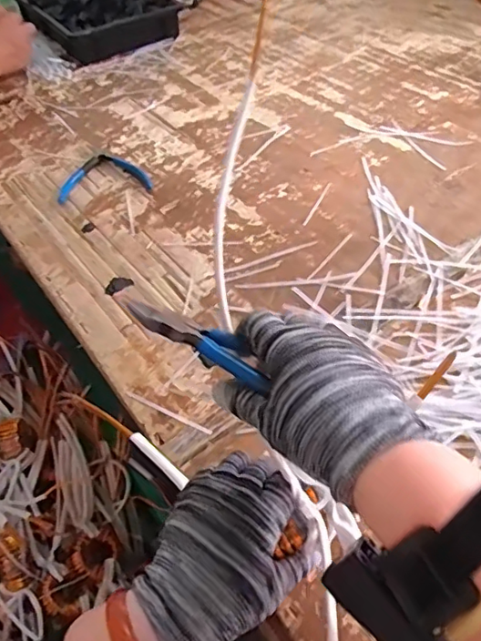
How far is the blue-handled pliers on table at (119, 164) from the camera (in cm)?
78.5
